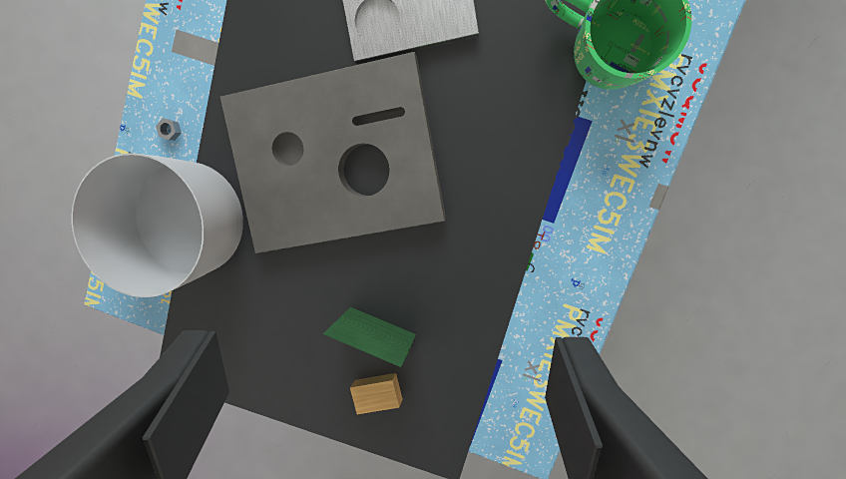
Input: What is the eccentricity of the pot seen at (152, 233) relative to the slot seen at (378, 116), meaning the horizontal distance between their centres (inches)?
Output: 9.1
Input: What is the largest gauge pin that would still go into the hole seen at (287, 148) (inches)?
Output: 1.3
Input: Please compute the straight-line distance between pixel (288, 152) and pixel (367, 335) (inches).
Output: 7.7
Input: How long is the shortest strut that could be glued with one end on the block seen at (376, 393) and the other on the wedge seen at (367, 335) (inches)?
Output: 0.9
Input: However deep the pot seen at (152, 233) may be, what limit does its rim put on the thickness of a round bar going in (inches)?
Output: 5.0
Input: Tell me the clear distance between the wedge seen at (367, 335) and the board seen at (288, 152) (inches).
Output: 2.9
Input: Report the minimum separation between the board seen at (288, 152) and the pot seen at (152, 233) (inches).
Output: 0.5
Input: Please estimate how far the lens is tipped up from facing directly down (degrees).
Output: 11
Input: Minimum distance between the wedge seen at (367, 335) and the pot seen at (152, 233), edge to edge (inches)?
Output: 5.1
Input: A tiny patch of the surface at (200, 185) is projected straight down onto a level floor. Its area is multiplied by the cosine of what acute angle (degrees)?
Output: 86
